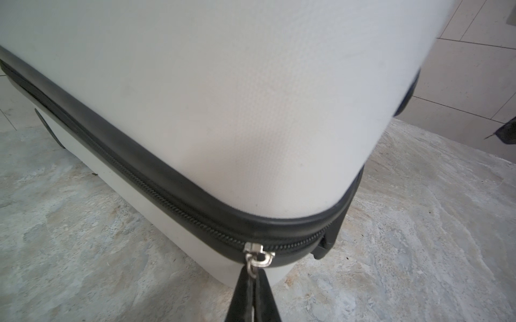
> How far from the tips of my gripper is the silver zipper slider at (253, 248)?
0.021 meters
